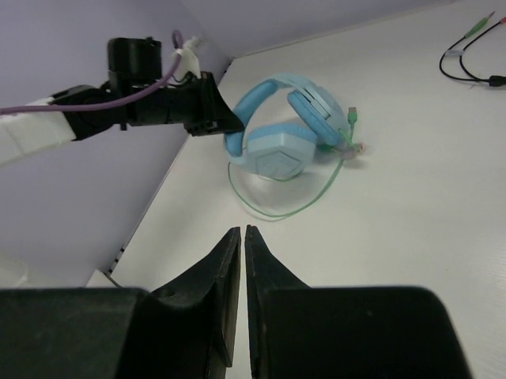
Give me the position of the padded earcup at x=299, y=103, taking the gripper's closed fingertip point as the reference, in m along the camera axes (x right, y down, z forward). [0.071, -0.150, 0.310]
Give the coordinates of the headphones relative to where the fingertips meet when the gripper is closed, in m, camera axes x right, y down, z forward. [0.039, -0.075, 0.289]
